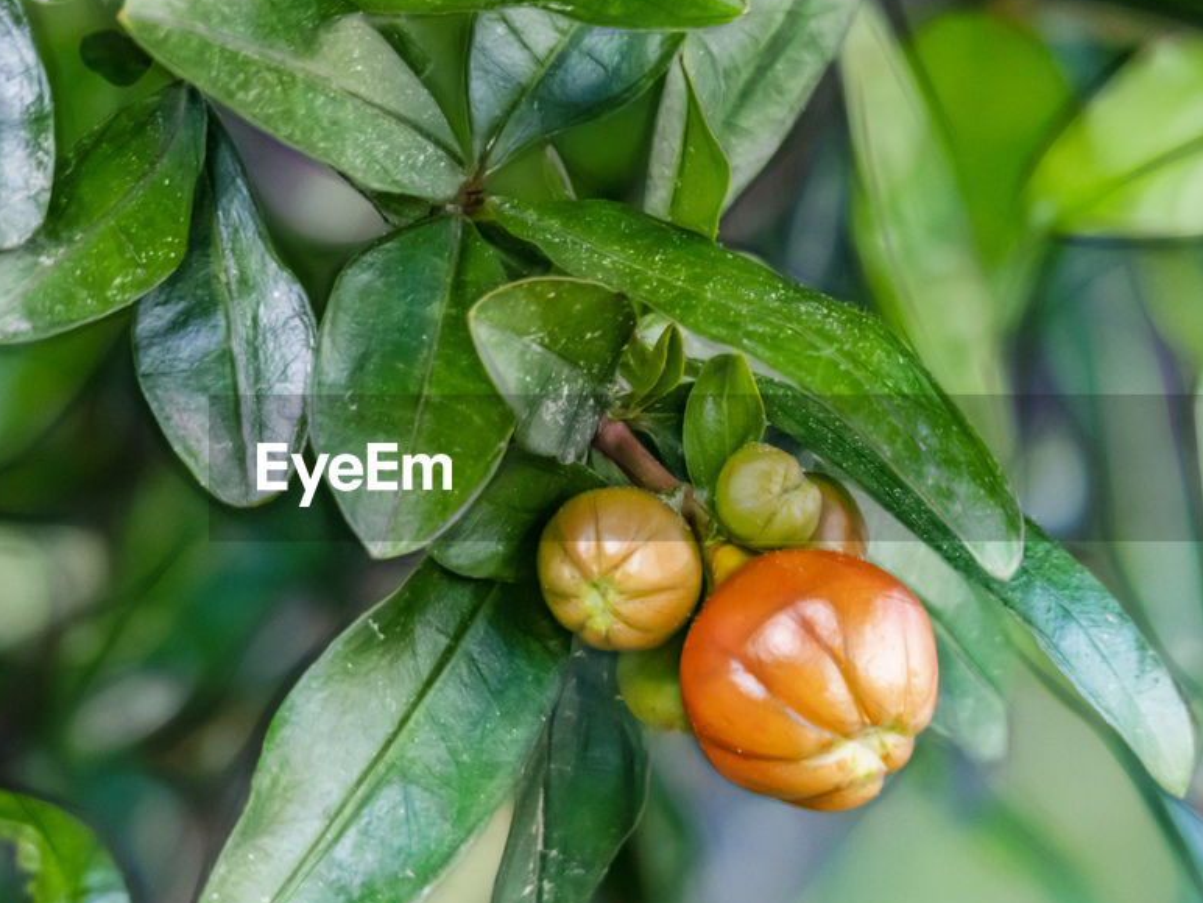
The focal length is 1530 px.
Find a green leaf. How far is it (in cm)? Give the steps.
Position in the image: (806, 356)
Edge pixels: (499, 200), (1018, 515)
Size in the image = √((1018 - 499)² + (515 - 200)²) = 607 px
True size ≈ 3.9 cm
Distance = focal length · true size / size in the image = 1530 · 3.9 / 607 = 9.8 cm
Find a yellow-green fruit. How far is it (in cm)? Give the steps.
Position in the image: (619, 568)
Edge pixels: (555, 513), (684, 624)
Size in the image = √((684 - 555)² + (624 - 513)²) = 170 px
True size ≈ 1.2 cm
Distance = focal length · true size / size in the image = 1530 · 1.2 / 170 = 10.8 cm
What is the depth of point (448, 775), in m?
0.11
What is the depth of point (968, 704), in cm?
13.6
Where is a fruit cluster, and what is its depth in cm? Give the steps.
Position in the image: (759, 626)
Edge pixels: (569, 501), (912, 738)
Size in the image = √((912 - 569)² + (738 - 501)²) = 417 px
True size ≈ 2.8 cm
Distance = focal length · true size / size in the image = 1530 · 2.8 / 417 = 10.3 cm
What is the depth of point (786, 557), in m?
0.10
